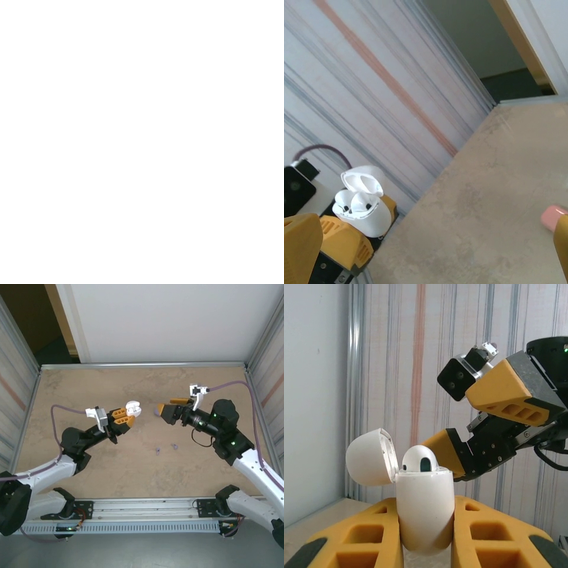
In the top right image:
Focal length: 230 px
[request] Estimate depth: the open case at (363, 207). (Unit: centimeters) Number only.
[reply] 16
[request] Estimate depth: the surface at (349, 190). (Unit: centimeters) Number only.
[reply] 18
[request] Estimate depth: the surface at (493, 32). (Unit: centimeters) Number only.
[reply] 276
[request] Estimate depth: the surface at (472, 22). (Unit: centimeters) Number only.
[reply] 285
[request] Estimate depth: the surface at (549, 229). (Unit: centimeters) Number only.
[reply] 40
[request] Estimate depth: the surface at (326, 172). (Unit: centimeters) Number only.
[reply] 73
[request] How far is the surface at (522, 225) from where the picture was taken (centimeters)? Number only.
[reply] 46
